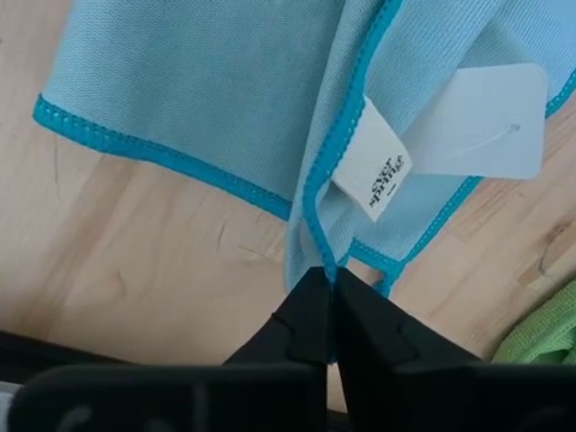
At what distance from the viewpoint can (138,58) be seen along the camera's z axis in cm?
9.8

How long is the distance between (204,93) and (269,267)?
0.075m

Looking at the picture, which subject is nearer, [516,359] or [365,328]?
[365,328]

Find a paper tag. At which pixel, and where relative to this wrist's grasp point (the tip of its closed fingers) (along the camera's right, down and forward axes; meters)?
(483, 123), offset (0.047, -0.048, 0.006)

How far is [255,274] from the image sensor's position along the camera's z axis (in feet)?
0.527

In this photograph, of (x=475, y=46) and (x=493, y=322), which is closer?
(x=475, y=46)

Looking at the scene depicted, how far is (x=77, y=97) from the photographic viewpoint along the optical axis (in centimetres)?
9.5

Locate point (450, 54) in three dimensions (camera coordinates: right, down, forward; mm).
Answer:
(47, -46, 110)

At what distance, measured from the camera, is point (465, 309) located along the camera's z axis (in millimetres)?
201

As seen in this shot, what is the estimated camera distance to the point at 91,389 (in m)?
0.036

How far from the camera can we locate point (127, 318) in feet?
0.525

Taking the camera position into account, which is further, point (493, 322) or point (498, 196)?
point (493, 322)

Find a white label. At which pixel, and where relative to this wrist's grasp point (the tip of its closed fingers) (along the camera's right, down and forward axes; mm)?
[383, 172], offset (17, -33, 8)

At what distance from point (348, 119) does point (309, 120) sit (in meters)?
0.027

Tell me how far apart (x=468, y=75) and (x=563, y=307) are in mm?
155

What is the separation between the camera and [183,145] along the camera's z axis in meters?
0.119

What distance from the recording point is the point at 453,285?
0.189m

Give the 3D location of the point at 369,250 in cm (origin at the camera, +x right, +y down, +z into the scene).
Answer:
(3.3, 1.4, 15.7)

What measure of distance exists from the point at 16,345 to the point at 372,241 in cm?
14.4
